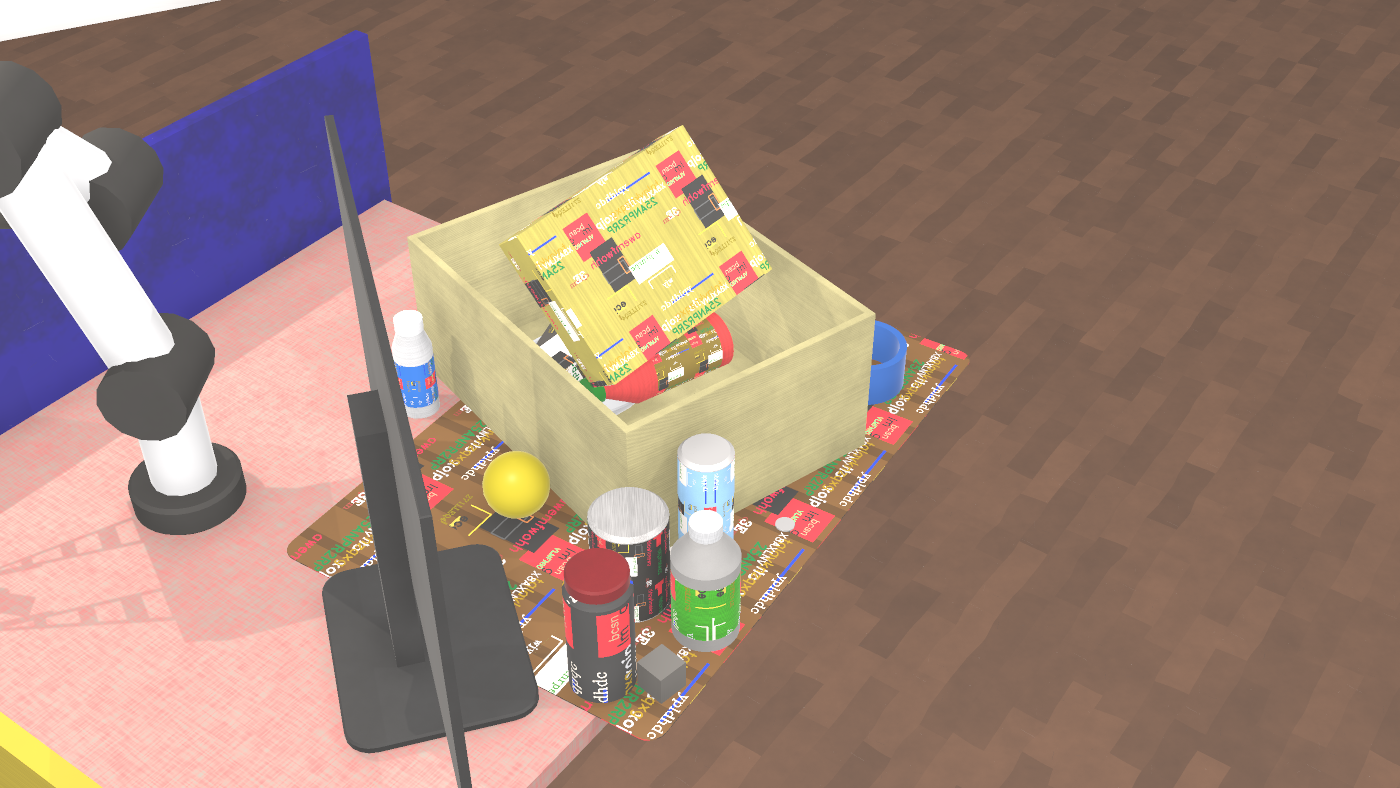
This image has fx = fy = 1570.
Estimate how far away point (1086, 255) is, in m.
3.029
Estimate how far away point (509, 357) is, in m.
1.556
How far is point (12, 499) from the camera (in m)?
1.590
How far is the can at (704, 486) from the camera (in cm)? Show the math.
Real span ~ 5.0 cm
Edges: (678, 486), (733, 486)
Apparent span = 733 - 678 = 55 px
Distance = focal length * real span / apparent span = 1570 * 5.0 / 55 = 142.7 cm
